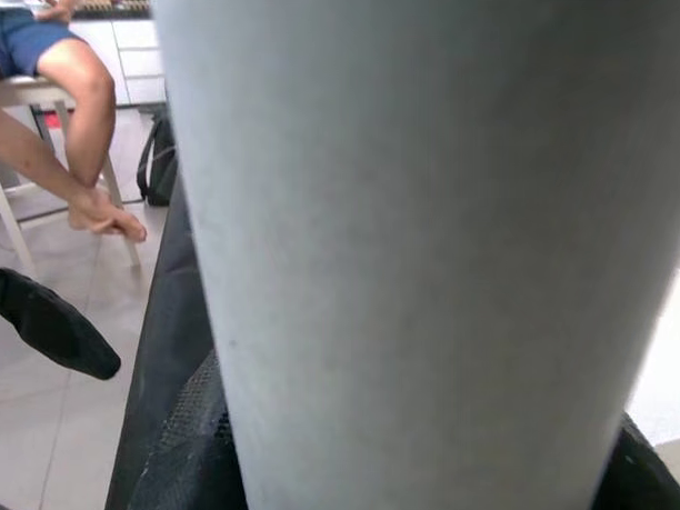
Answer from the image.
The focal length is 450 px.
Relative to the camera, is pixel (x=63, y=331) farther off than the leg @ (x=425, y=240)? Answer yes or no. yes
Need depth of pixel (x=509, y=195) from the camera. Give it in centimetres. 4.0 centimetres
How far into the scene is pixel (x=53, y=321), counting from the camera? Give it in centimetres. 20.3 centimetres
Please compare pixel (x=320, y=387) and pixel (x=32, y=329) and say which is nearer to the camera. pixel (x=320, y=387)
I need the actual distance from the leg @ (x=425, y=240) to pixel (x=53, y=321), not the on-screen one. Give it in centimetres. 21.3 centimetres
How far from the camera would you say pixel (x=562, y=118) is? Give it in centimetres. 3.8 centimetres
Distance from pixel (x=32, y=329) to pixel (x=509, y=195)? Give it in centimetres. 22.3 centimetres
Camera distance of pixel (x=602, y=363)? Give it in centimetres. 5.2 centimetres
